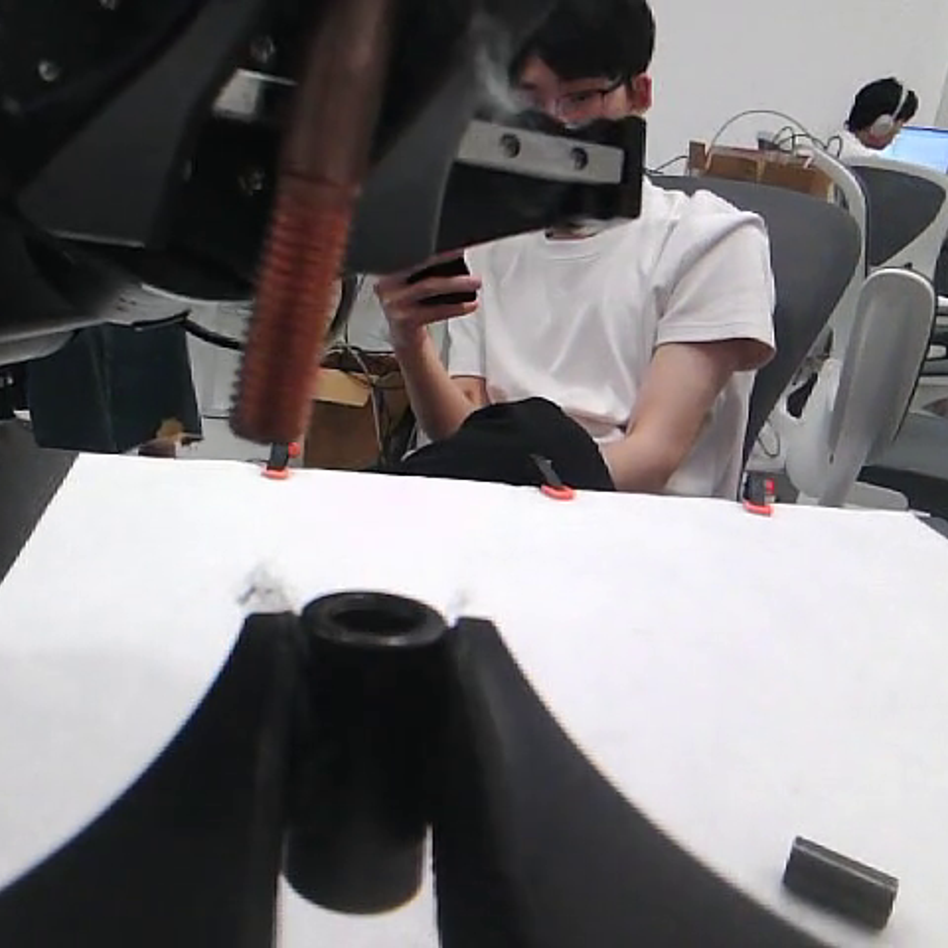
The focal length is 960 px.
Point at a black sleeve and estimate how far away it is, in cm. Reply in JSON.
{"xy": [840, 881], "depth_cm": 32.3}
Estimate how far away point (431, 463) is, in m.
0.746
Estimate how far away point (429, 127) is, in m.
0.125
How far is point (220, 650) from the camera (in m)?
0.435
